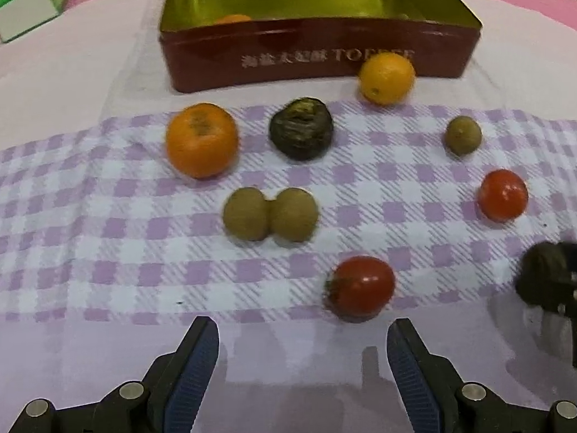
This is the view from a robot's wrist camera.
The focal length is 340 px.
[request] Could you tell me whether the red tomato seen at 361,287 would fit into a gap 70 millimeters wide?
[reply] yes
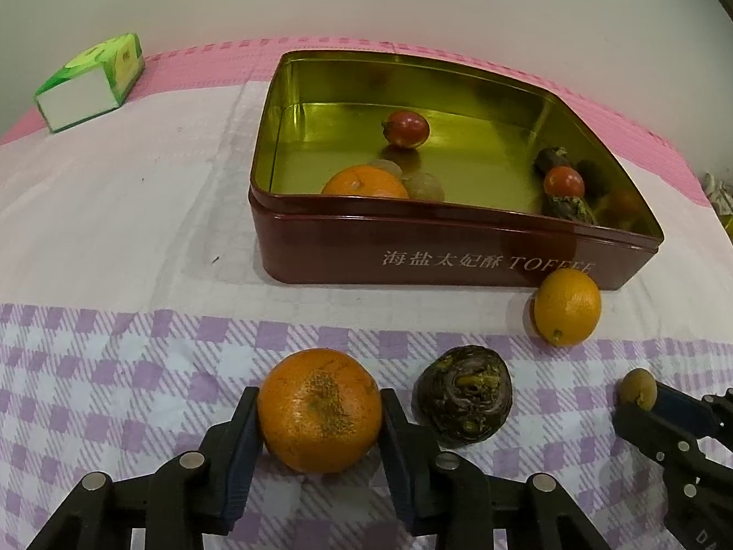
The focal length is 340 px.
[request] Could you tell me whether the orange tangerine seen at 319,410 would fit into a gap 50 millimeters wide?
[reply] yes
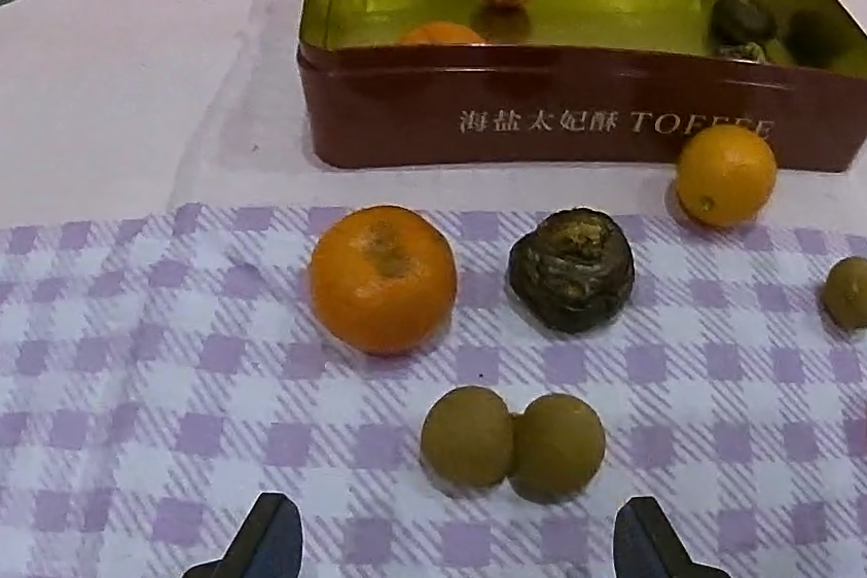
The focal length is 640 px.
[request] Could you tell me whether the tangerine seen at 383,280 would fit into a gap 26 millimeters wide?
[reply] no
